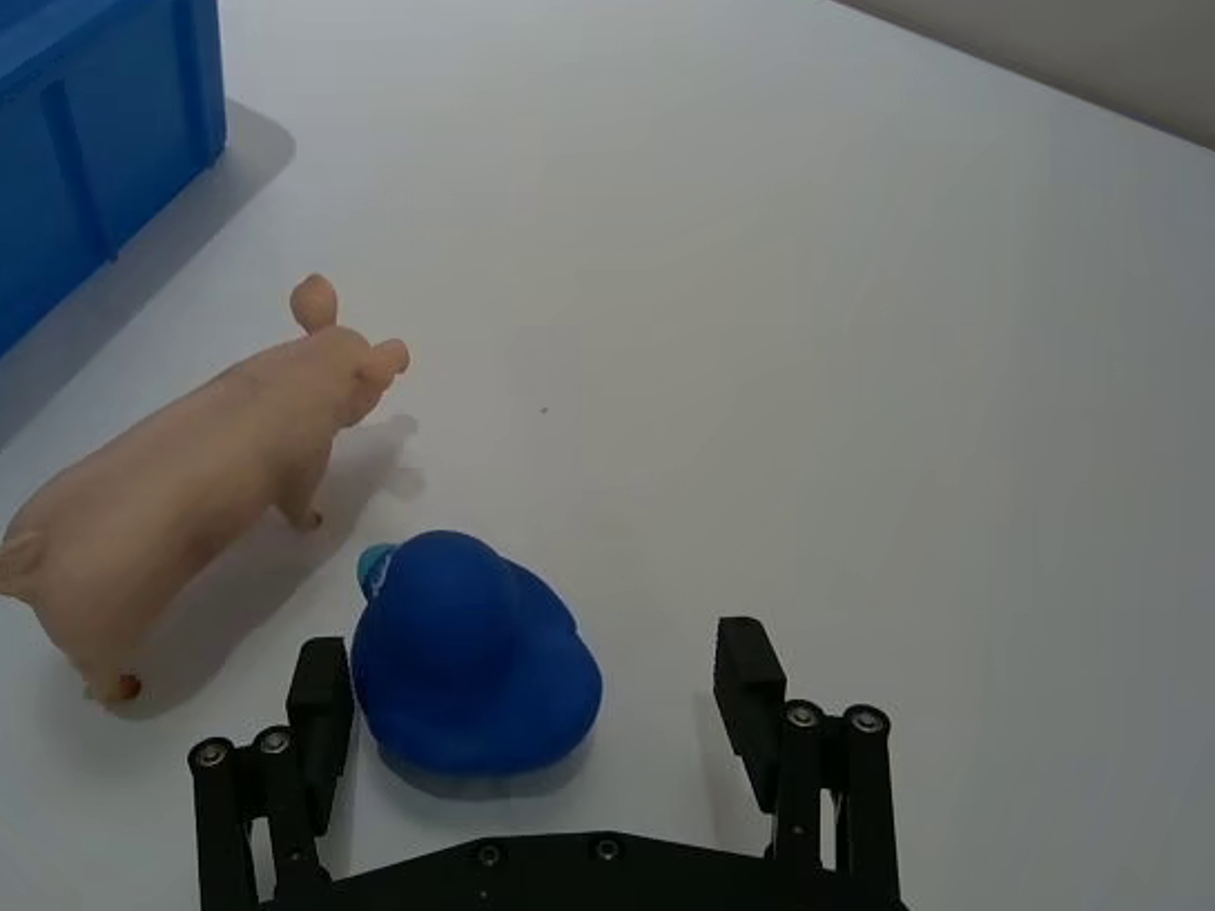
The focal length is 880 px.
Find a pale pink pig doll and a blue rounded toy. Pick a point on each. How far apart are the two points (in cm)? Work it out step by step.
Pale pink pig doll: at (199, 513), depth ≈ 15.9 cm
Blue rounded toy: at (467, 655), depth ≈ 15.7 cm
Gap in the image plane ≈ 5.5 cm
Depth gap = 15.9 − 15.7 = 0.2 cm
Distance = √(gap in the image plane² + depth gap²) = √(5.5² + 0.2²) = 5.5 cm
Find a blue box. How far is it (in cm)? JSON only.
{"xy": [1, 190], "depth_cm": 19.2}
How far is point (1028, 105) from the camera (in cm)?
38.6
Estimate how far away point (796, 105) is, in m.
0.355
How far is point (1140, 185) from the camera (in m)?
0.364
